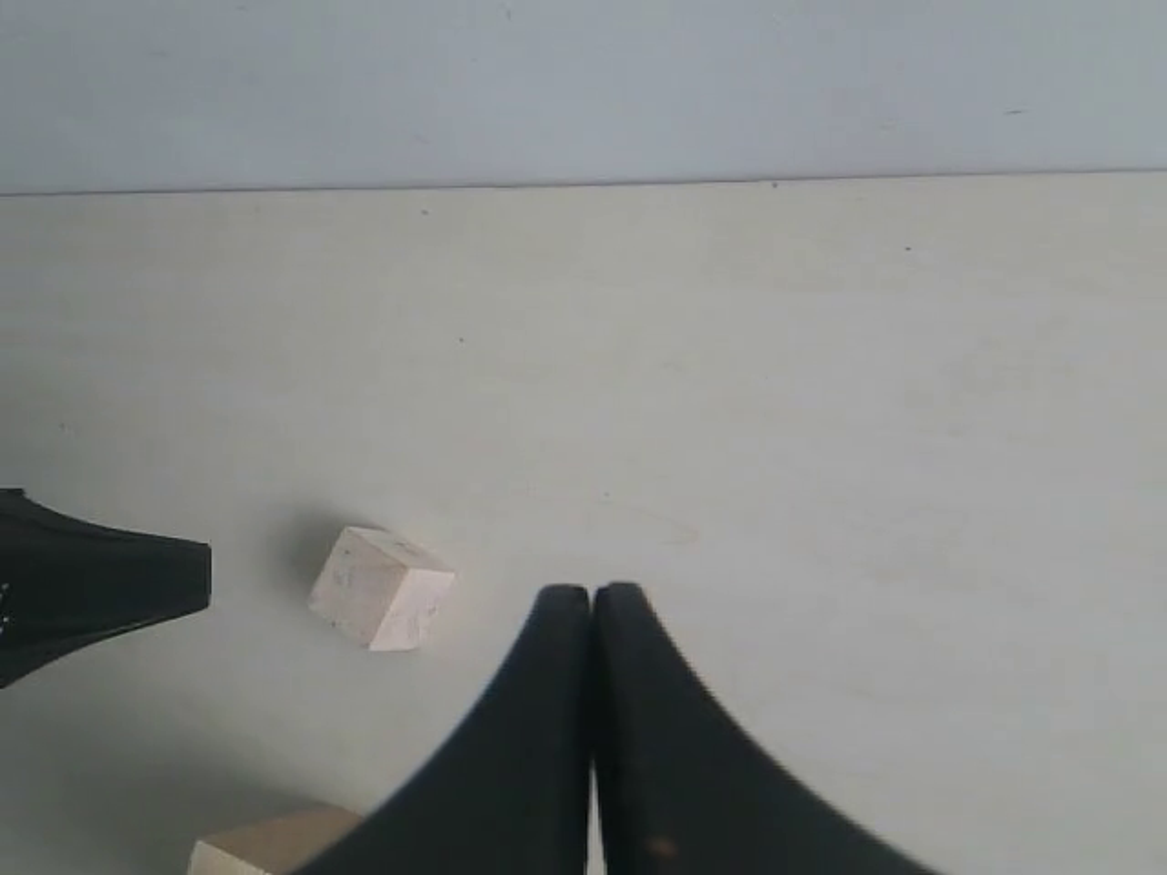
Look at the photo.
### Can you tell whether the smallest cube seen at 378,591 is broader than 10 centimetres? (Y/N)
N

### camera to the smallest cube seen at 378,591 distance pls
37.8 centimetres

